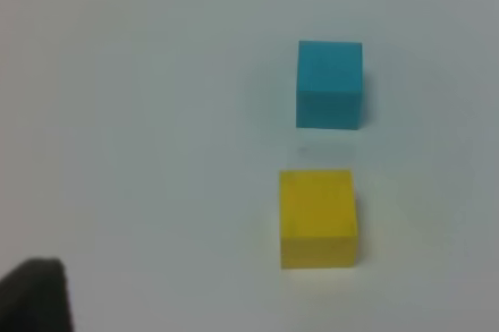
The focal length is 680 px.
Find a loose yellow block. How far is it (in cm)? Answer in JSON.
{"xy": [319, 216], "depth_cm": 35.9}
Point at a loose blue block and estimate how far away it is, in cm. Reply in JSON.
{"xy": [330, 82], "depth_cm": 41.0}
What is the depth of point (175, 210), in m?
0.402
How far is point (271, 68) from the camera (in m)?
0.471
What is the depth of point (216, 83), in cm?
46.4
